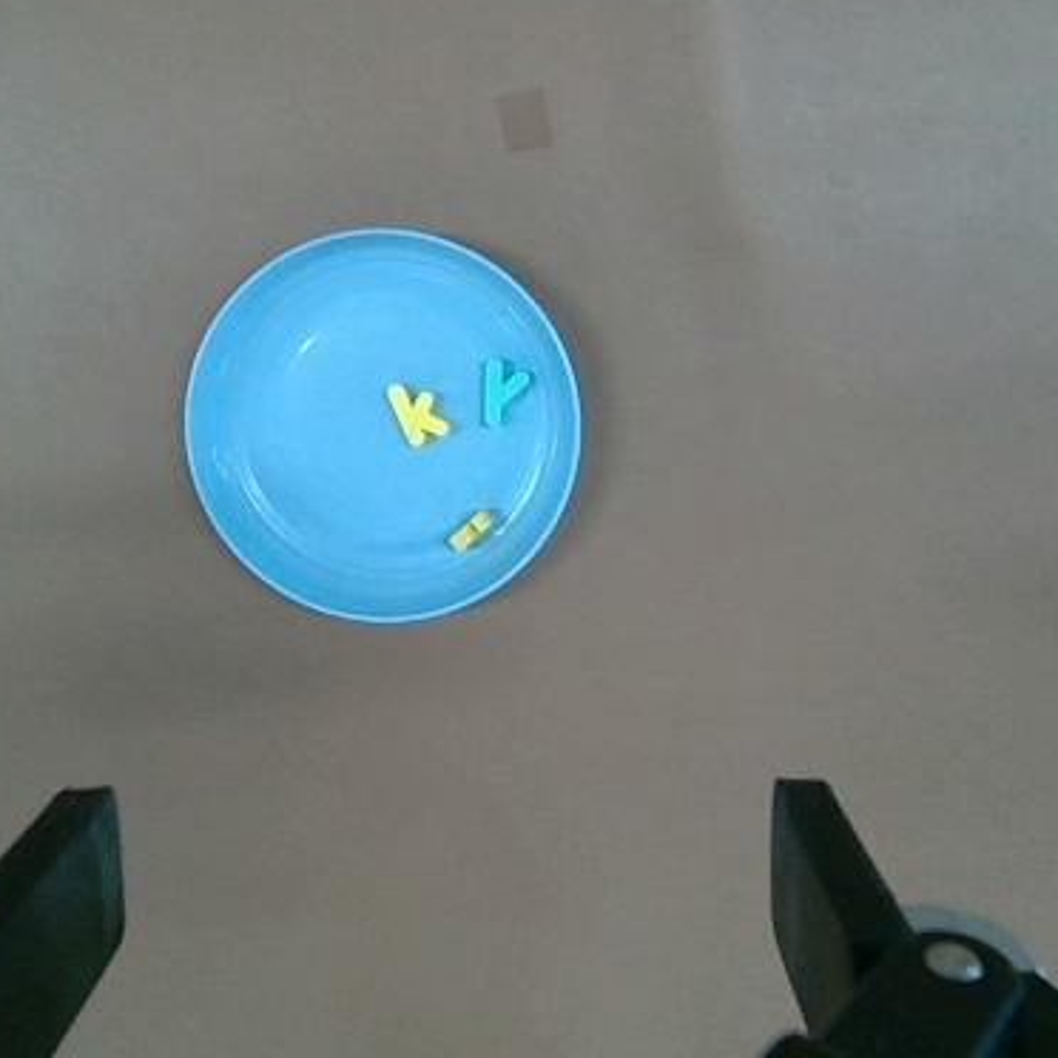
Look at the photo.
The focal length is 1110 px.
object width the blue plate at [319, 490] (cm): 19.7
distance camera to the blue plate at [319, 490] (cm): 57.0
